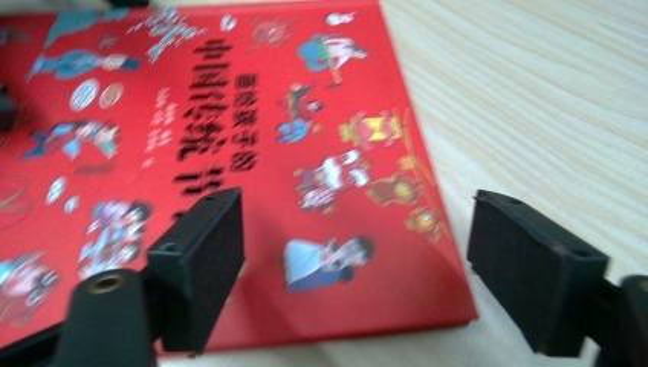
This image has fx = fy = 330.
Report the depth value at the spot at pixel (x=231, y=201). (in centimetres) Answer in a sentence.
In camera coordinates, the spot at pixel (x=231, y=201) has a depth of 8.3 centimetres.
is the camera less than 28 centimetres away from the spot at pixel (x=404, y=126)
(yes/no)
yes
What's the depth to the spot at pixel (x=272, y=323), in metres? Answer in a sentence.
The spot at pixel (x=272, y=323) appears at a camera distance of 0.091 metres.
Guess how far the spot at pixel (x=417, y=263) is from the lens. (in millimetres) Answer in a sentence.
From the viewpoint of this photo, the spot at pixel (x=417, y=263) is 103 millimetres away.
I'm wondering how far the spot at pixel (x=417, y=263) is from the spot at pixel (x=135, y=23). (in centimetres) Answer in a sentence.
distance from the spot at pixel (x=135, y=23) to the spot at pixel (x=417, y=263) is roughly 18.6 centimetres
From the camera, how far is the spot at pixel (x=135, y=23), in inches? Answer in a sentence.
From the viewpoint of this photo, the spot at pixel (x=135, y=23) is 7.0 inches away.
